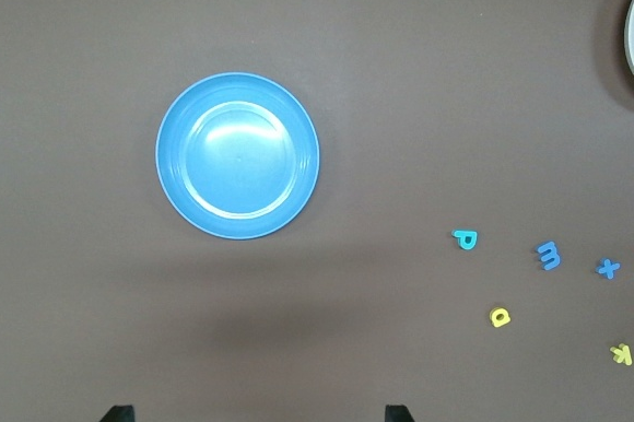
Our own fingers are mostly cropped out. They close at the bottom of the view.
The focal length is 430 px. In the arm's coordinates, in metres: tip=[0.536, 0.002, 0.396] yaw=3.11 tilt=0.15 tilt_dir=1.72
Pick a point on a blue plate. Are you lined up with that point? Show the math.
Blue plate: pixel (236, 145)
Going straight down, the gripper lands at: (270, 234)
Error right in the picture: about -0.040 m
Error up in the picture: about 0.109 m
Picture right, in the arm's axes = (cos(yaw), sin(yaw)) = (cos(3.11), sin(3.11)) = (-1.000, 0.032)
Picture up, in the arm's axes = (-sin(yaw), cos(yaw)) = (-0.032, -1.000)
Move = error right * picture right + error up * picture up = -0.040 * (-1.000, 0.032) + 0.109 * (-0.032, -1.000) = (0.037, -0.110) m
Target = tip + move = (0.536, 0.002) + (0.037, -0.110) = (0.573, -0.108) m
Length of the move = sqrt(0.037^2 + (-0.110)^2) = 0.116 m
Lined up (within 0.02 m)? 0.116 >= 0.02, so no
